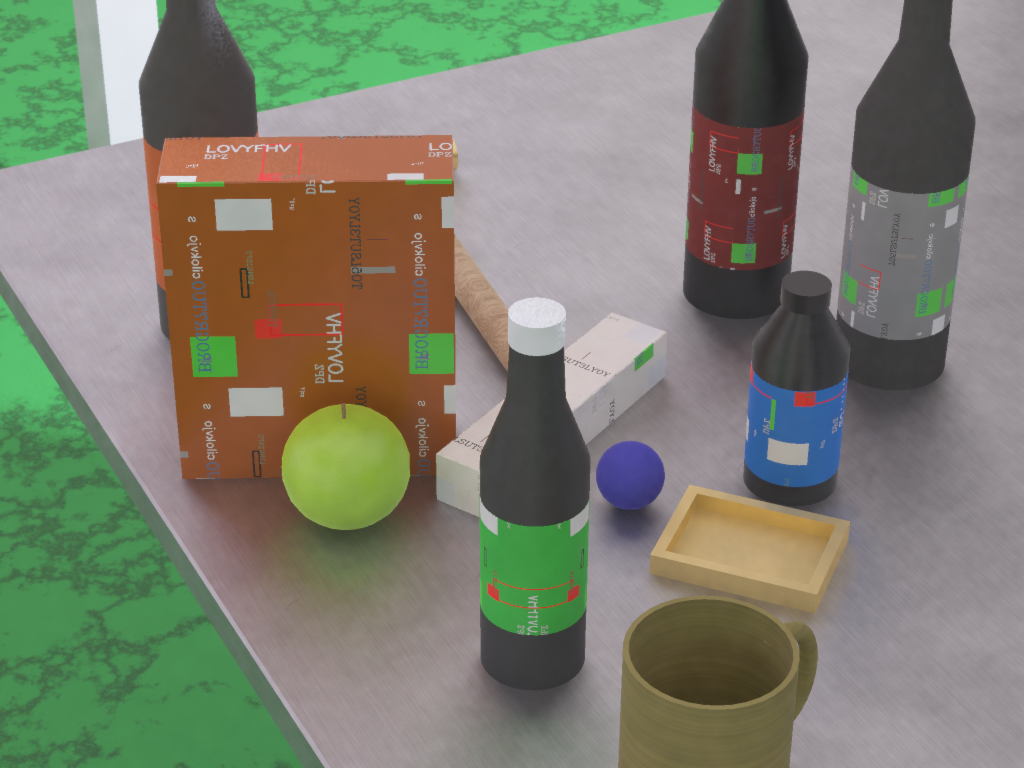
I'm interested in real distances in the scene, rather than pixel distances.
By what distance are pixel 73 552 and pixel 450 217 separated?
1.39m

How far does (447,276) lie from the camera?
1416 millimetres

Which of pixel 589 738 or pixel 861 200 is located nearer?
pixel 589 738

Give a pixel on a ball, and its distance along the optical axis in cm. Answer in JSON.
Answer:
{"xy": [630, 475], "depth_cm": 144.1}

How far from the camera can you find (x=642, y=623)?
1213mm

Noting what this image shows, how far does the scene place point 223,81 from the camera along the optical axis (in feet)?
4.99

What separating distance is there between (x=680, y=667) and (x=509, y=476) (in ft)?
0.45

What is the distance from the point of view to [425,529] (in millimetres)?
1451

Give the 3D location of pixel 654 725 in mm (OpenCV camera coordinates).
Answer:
(71, 170, 1174)

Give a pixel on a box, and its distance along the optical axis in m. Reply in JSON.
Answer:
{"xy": [307, 291], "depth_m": 1.419}

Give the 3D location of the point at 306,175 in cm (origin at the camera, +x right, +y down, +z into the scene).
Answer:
(-12.0, -12.2, 138.3)

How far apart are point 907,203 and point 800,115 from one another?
0.12m

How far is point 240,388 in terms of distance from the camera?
1.46 metres

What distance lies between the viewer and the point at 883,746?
4.229 ft

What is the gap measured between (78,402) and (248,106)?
0.764ft

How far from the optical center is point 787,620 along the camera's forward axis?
1379 millimetres

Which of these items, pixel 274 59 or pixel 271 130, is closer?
pixel 271 130

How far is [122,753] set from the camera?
2.40 metres

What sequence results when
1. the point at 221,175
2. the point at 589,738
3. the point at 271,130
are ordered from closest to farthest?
the point at 589,738
the point at 221,175
the point at 271,130
